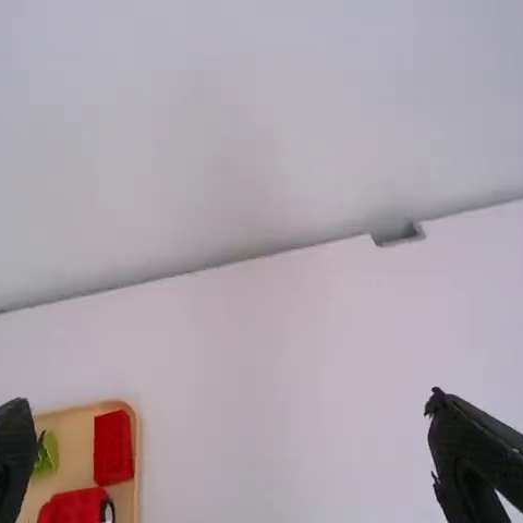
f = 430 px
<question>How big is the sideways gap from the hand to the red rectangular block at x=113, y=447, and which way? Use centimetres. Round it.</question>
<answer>11 left</answer>
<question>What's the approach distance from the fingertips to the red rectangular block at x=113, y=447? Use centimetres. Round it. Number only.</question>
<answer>22</answer>
